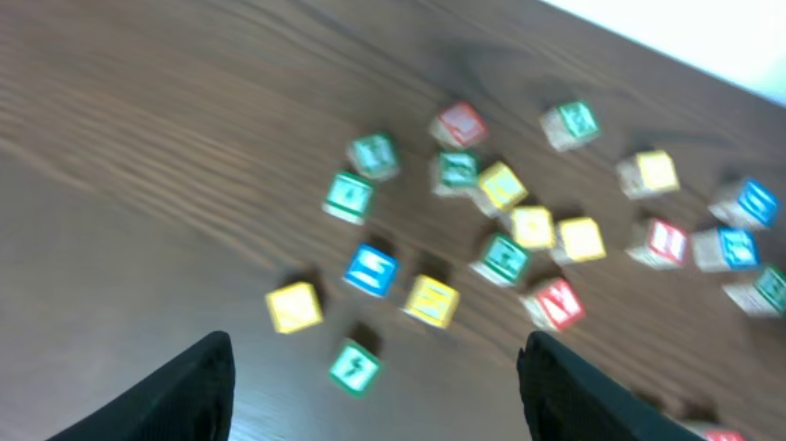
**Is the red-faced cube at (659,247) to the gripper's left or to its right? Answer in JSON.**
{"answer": "right"}

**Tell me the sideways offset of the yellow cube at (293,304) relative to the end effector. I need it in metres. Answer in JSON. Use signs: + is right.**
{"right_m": -0.058}

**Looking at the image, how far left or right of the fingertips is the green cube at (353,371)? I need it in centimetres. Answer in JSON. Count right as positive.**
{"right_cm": -1.4}

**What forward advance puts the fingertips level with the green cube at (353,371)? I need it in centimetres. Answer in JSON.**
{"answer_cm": 16.1}

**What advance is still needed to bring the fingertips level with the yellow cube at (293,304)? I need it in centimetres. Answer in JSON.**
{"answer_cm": 18.7}

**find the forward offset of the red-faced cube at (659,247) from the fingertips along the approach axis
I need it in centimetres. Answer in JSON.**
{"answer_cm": 24.2}

